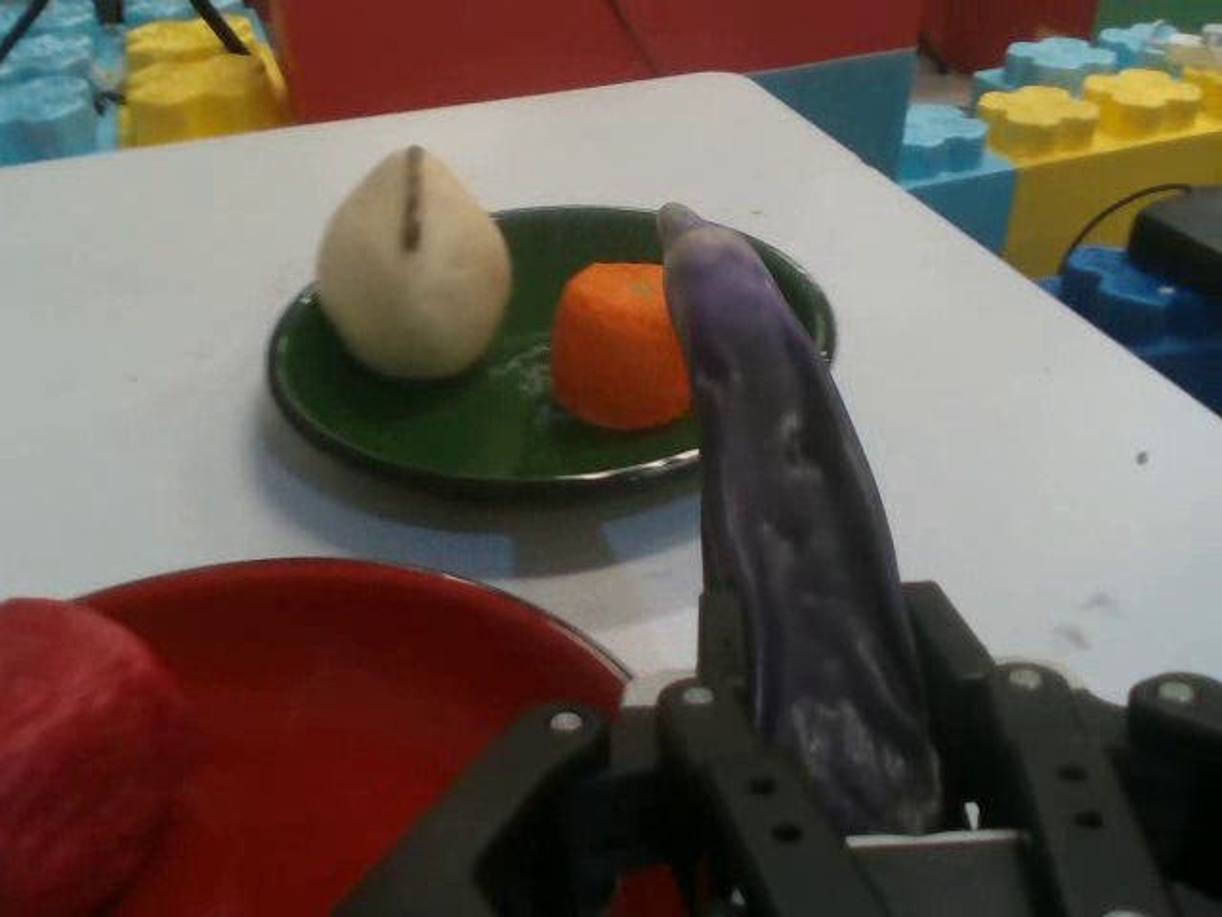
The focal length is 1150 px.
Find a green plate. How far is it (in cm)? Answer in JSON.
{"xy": [413, 419], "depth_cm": 45.3}
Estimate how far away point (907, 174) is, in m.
1.247
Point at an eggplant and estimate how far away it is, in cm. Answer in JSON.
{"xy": [795, 554], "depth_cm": 17.4}
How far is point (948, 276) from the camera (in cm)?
55.0
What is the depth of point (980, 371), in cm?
48.0
